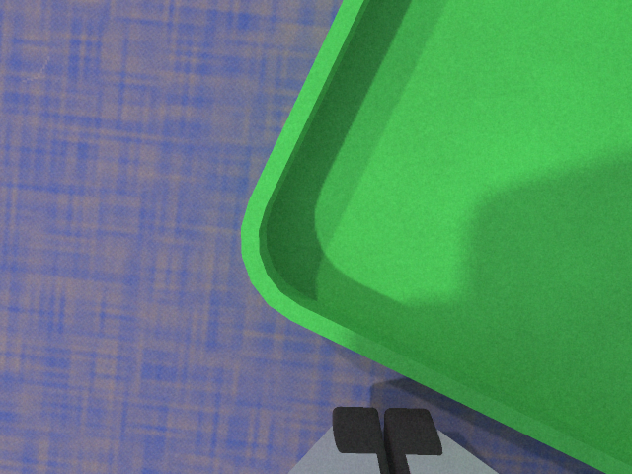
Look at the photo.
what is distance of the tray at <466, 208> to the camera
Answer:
11.5 centimeters.
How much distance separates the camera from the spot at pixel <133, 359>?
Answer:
12.3 centimeters.
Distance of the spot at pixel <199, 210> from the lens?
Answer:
12.0 centimeters.
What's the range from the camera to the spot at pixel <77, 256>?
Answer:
12.2 centimeters.
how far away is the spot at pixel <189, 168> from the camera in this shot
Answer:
11.9 centimeters.
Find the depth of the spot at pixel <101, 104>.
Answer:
11.9 centimeters.
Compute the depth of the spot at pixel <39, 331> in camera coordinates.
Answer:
12.3 centimeters.
